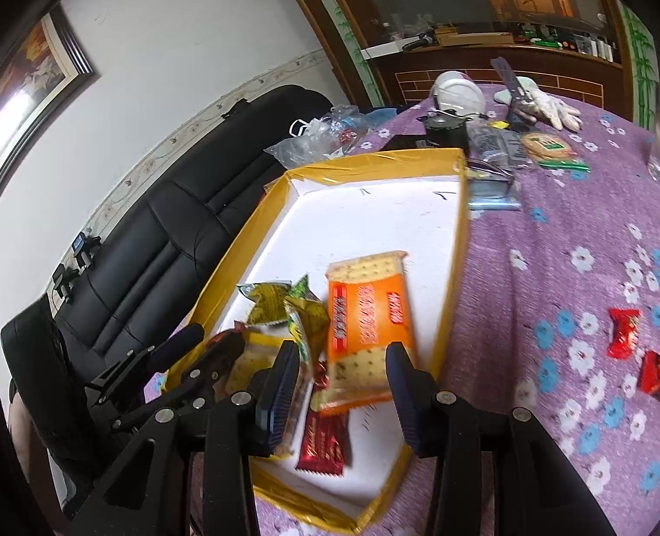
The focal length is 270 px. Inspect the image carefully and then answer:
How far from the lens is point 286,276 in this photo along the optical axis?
10.89 inches

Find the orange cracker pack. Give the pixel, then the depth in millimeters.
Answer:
(367,315), 178 millimeters

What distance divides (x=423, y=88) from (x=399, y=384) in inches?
53.02

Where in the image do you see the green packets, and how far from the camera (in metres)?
(289, 306), 0.175 metres

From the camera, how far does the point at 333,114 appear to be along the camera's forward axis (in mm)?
1049

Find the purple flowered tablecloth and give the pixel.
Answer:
(570, 242)

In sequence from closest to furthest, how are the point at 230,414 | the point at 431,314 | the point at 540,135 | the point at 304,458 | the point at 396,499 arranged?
the point at 230,414 < the point at 396,499 < the point at 304,458 < the point at 431,314 < the point at 540,135

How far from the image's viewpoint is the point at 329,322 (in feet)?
0.60

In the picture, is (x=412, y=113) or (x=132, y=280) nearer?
(x=412, y=113)

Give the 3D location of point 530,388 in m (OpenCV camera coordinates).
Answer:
(0.117, 0.069, 0.109)

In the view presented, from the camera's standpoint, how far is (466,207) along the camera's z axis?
201mm

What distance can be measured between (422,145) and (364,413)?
30.4 cm

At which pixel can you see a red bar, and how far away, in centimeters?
(324, 440), 14.6 centimeters

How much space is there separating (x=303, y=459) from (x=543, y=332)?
18.1 centimetres

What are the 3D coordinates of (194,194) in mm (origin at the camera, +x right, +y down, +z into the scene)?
(-561, -306, 966)

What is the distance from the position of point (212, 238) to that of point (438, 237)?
96.2cm

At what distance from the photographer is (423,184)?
0.878 feet

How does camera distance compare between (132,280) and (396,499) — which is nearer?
(396,499)

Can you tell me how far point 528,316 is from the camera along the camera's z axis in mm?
140

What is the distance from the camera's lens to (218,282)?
0.27 metres

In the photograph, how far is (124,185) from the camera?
3.038 feet
